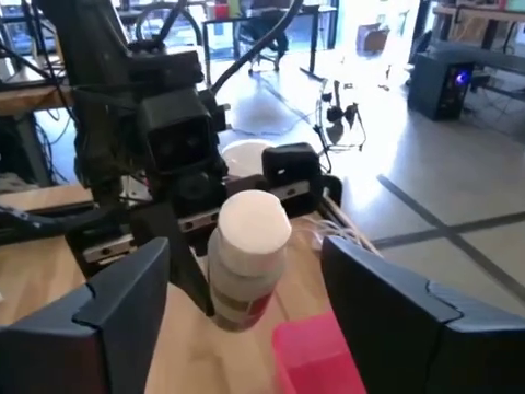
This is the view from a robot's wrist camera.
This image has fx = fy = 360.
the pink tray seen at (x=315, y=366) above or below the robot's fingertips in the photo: Below.
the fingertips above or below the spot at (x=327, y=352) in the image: Above.
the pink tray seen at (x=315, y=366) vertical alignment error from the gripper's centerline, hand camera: Down by 0.262 m.
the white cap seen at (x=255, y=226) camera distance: 0.126 m.
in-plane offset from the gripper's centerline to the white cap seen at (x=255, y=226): Right by 0.002 m; up by 0.001 m.
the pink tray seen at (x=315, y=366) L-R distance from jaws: Right by 0.095 m.
